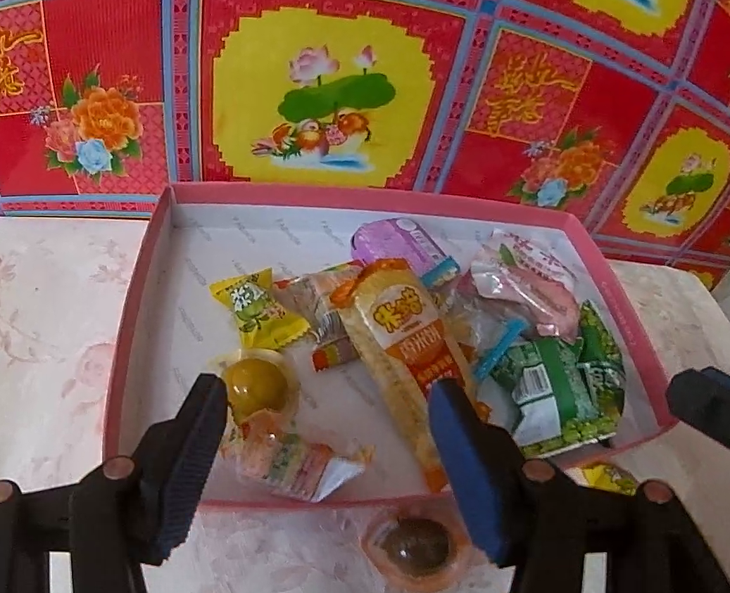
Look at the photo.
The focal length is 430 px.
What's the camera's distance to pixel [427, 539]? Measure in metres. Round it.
Approximately 0.15 m.
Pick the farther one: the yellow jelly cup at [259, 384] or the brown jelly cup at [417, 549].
The yellow jelly cup.
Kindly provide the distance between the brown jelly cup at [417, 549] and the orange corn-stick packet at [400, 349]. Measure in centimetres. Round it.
Approximately 8 cm.
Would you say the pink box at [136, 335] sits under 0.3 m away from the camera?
Yes.
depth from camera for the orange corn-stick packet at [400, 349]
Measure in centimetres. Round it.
Approximately 18 cm.
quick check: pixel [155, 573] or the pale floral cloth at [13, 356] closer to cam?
Pixel [155, 573].
